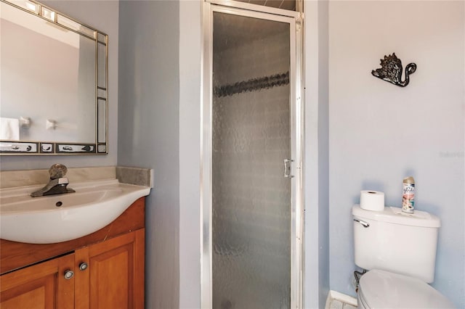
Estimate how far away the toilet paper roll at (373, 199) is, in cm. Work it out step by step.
Opposite edges: (359, 200), (384, 200)
Real size ≈ 15.2 cm
Size in pixels = 384 - 359 = 25 px
Focal length ≈ 210 px
Distance = focal length * real size / size in pixels = 210 * 15.2 / 25 = 127.7 cm
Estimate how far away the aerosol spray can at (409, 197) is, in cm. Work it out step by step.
Opposite edges: (409, 176), (407, 213)
Real size ≈ 21.6 cm
Size in pixels = sqrt((409 - 407)^2 + (213 - 176)^2) = 37 px
Distance = focal length * real size / size in pixels = 210 * 21.6 / 37 = 122.6 cm
